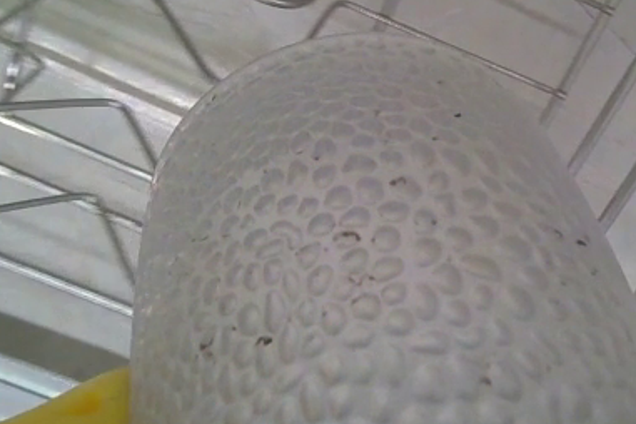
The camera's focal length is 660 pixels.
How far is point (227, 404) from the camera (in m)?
0.061
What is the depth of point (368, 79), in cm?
7.8
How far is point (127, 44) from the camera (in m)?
0.243
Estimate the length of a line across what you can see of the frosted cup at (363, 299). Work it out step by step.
Physical size: about 5.7 cm
Endpoints: (137, 299), (633, 299)
Size in pixels = 633 - 137 = 496 px
